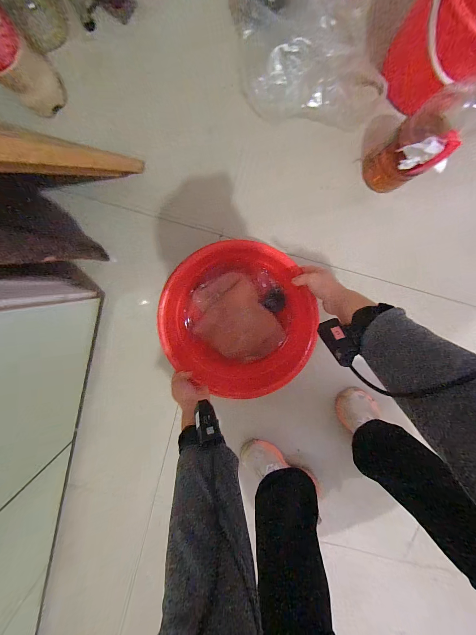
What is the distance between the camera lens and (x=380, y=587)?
2.774ft

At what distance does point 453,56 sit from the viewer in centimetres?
41.4

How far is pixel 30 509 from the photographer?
57.4cm

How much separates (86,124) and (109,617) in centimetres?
164.2

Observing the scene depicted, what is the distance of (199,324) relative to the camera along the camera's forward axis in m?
0.638

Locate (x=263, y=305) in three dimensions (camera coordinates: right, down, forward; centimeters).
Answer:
(6.6, -3.2, 64.4)

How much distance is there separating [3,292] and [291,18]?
2.569ft

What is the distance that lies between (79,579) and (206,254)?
4.055 ft

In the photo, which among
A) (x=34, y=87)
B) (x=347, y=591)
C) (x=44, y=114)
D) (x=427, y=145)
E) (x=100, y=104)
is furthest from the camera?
(x=347, y=591)

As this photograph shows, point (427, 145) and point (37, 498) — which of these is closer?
point (427, 145)

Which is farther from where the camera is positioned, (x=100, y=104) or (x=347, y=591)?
(x=347, y=591)

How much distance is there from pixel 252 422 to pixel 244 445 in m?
0.069

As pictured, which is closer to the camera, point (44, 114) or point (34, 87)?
point (34, 87)

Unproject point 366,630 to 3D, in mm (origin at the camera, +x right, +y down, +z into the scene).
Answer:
(410, 1000, 799)

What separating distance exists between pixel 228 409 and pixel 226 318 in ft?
0.967

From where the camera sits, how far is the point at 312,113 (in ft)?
1.831

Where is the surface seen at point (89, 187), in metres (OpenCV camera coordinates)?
(-0.368, -0.321, 0.618)

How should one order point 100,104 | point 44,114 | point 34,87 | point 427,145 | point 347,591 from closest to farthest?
point 427,145 < point 34,87 < point 44,114 < point 100,104 < point 347,591

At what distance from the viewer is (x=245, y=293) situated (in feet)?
2.118

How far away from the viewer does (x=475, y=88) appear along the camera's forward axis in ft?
1.252

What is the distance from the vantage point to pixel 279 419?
2.392 ft

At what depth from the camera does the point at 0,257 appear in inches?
17.20

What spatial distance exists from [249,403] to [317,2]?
936mm
